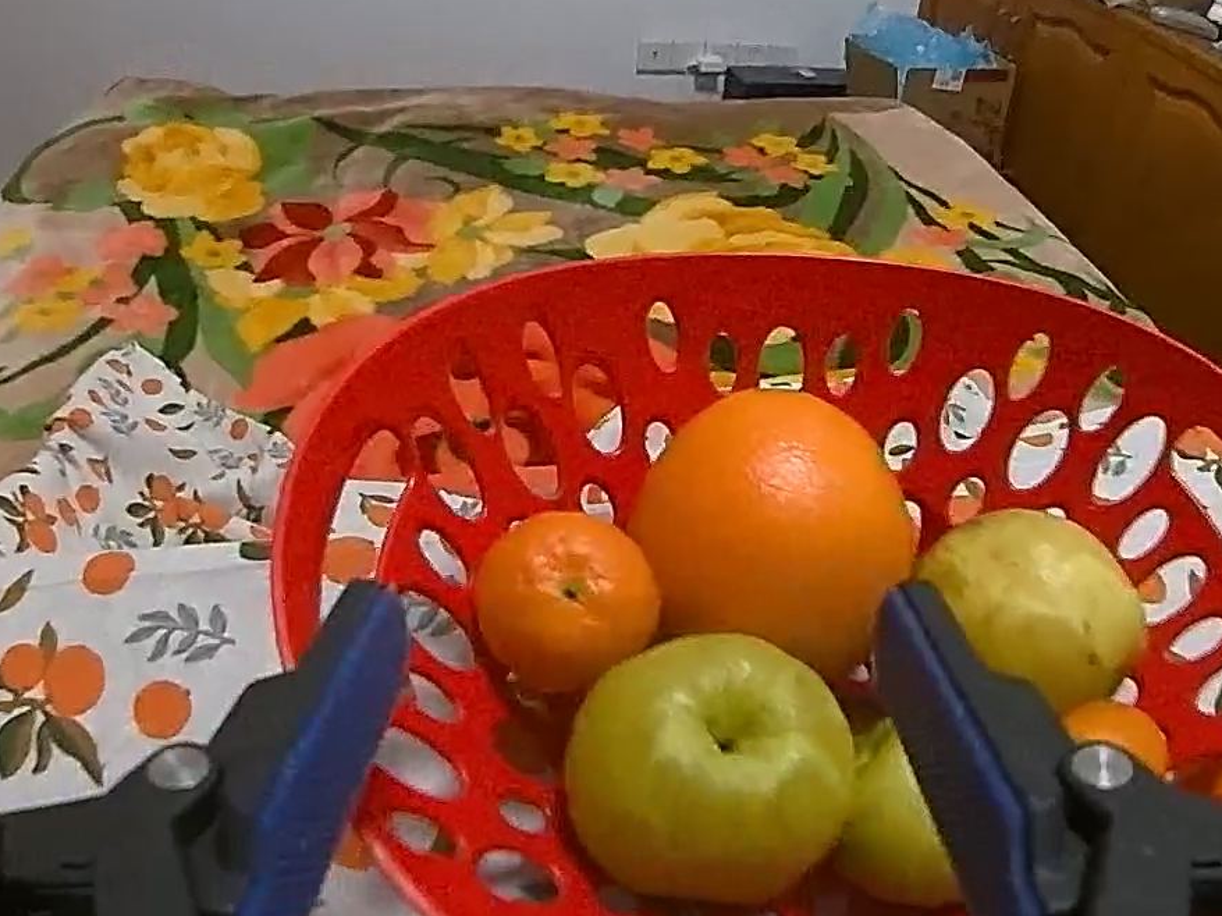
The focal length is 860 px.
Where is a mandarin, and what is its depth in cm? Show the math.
Location: (568, 600)
Opposite edges: (488, 652), (638, 544)
Span in pixels = √((638 − 488)² + (652 − 544)²) = 185 px
Physical span ≈ 4.3 cm
Depth = focal length × physical span / span in pixels = 860 × 4.3 / 185 = 20.0 cm
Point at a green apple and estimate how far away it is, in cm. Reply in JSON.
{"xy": [707, 767], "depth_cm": 14.8}
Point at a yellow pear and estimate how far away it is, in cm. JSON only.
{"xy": [1038, 607], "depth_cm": 18.0}
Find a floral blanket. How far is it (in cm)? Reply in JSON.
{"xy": [405, 229], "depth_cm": 95.3}
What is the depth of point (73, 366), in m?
0.646
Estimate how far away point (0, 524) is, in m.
0.371
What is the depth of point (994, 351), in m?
0.255
